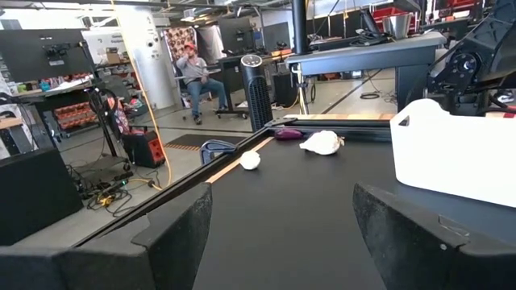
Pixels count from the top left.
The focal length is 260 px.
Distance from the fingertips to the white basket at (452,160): 27.4 centimetres.
